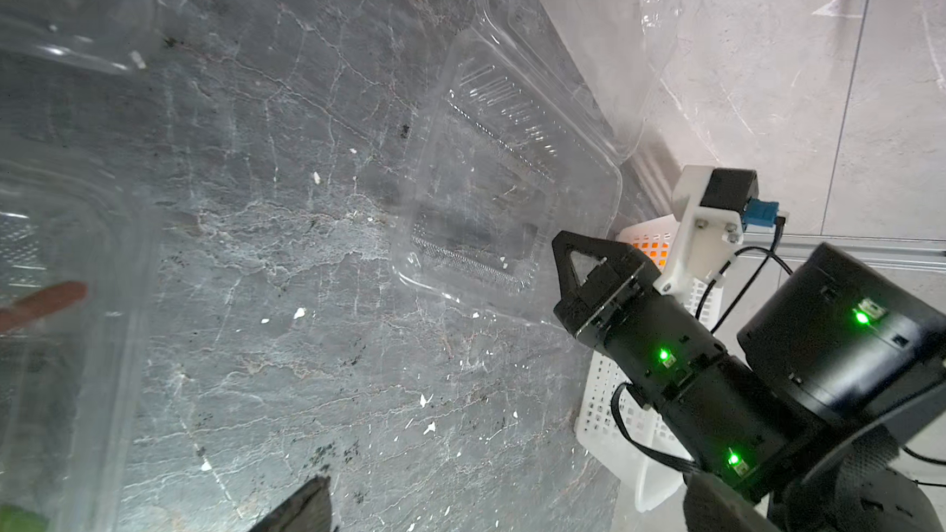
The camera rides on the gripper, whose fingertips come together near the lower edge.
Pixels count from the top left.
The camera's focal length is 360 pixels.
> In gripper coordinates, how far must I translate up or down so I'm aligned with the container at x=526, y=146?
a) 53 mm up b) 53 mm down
a
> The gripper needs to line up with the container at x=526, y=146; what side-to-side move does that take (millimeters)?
13 mm to the right.
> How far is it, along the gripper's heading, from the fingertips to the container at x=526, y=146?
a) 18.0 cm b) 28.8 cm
b
